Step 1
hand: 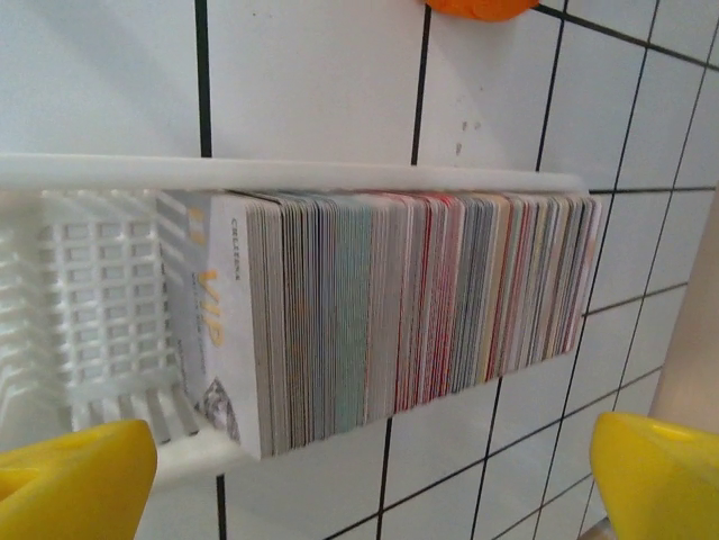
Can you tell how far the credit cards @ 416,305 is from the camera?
16.2 centimetres
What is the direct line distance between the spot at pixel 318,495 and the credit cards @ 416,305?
14.4 centimetres
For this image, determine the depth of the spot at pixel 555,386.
36.6 centimetres
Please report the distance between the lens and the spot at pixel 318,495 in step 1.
24.4 centimetres
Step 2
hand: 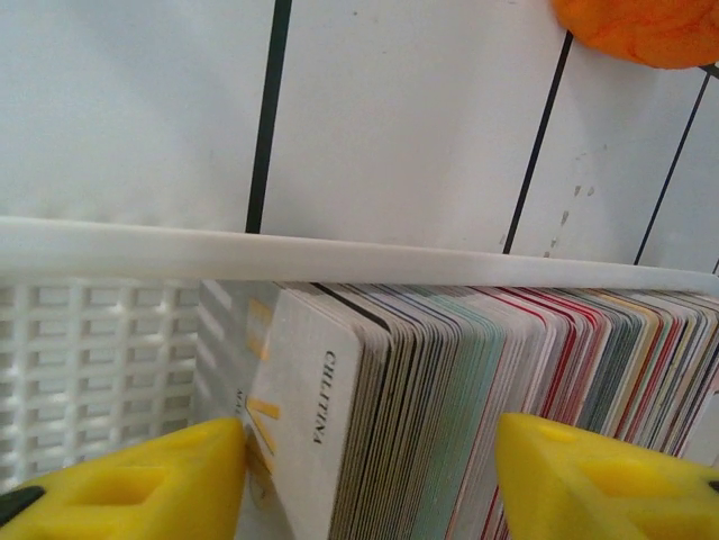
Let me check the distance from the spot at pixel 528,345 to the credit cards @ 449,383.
2.3 centimetres
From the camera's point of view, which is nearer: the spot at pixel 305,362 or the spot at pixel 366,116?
the spot at pixel 305,362
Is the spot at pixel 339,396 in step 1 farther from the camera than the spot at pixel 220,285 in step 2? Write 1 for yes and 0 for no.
1
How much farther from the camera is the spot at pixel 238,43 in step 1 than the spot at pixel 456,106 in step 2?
2.2 centimetres
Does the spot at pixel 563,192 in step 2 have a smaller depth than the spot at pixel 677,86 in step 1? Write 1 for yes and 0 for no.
1
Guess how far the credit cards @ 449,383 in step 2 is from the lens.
8.5 centimetres
